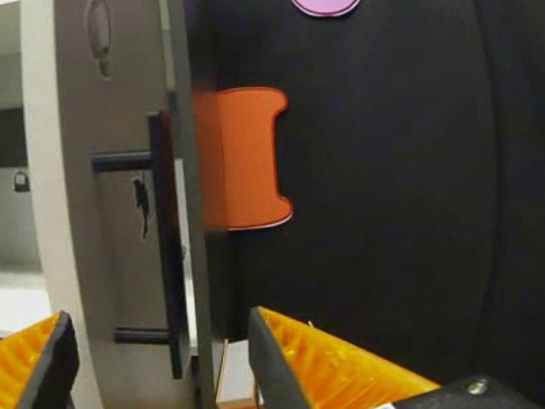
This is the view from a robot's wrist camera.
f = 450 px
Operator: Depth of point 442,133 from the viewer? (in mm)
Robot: 914 millimetres.
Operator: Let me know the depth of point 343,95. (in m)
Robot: 0.880 metres.
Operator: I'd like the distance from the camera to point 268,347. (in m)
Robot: 0.134 metres.
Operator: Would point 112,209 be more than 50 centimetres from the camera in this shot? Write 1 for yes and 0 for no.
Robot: 0
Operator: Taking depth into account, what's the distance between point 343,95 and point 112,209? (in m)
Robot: 0.748 metres.
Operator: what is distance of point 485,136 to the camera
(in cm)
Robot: 92.5 centimetres.
